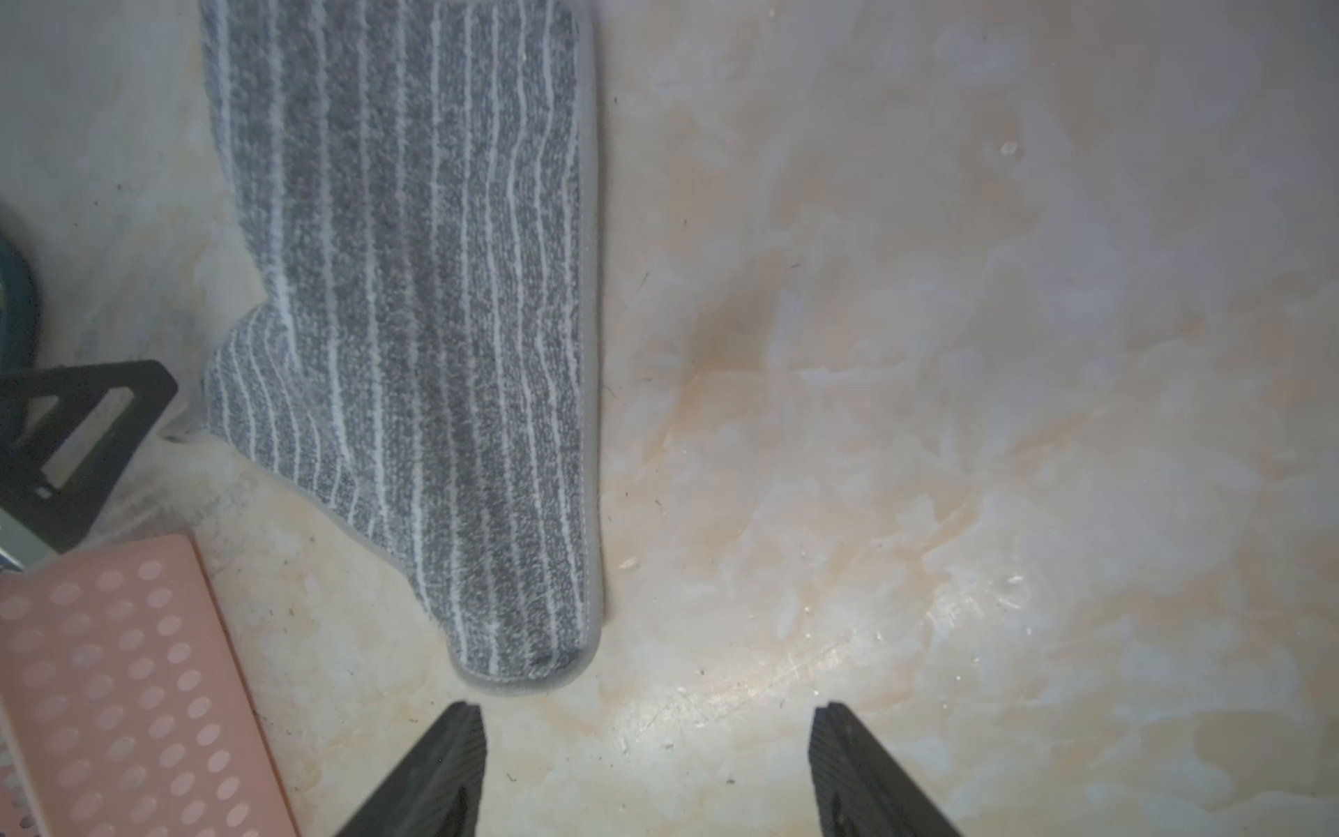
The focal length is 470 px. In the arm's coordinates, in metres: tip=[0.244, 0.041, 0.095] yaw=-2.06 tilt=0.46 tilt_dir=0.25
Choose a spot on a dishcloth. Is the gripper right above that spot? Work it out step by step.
Dishcloth: at (433, 326)
Going straight down, the gripper lands at: (737, 556)
Error right in the picture ≈ -0.112 m
Error up in the picture ≈ 0.079 m
Picture right, in the arm's axes = (cos(yaw), sin(yaw)) = (cos(-2.06), sin(-2.06)) = (-0.470, -0.883)
Picture up, in the arm's axes = (-sin(yaw), cos(yaw)) = (0.883, -0.470)
Move = error right × picture right + error up × picture up = -0.112 × (-0.470, -0.883) + 0.079 × (0.883, -0.470) = (0.122, 0.062) m
Goal = tip + move = (0.244, 0.041) + (0.122, 0.062) = (0.366, 0.103) m
Distance to move = √(0.122² + 0.062²) = 0.137 m
Lined up (within 0.02 m)? 0.137 ≥ 0.02, so no
